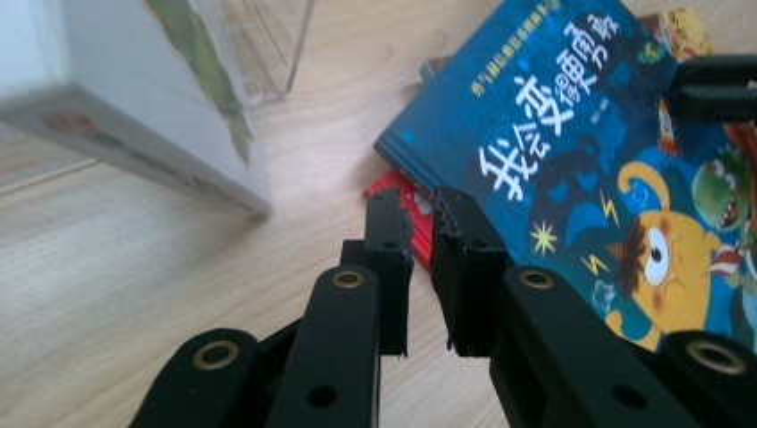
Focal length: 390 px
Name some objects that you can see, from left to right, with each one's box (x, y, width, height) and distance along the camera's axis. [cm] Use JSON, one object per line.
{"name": "white box", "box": [0, 0, 270, 214], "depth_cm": 8.5}
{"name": "black plastic part", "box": [130, 328, 136, 100], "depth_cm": 6.3}
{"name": "clear acrylic stand", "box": [207, 0, 107, 109], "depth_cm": 21.2}
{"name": "black plastic part", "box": [266, 266, 114, 162], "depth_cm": 6.3}
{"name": "black plastic part", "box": [364, 187, 48, 168], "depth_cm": 11.2}
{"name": "red book", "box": [364, 169, 70, 100], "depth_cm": 20.6}
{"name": "blue children's book", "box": [375, 0, 382, 350], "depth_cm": 22.9}
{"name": "black plastic part", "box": [430, 187, 82, 170], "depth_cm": 9.2}
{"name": "black plastic part", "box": [496, 268, 202, 158], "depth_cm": 6.0}
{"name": "black plastic part", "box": [653, 332, 104, 94], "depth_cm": 6.3}
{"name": "black plastic part", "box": [666, 55, 91, 66], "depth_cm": 24.7}

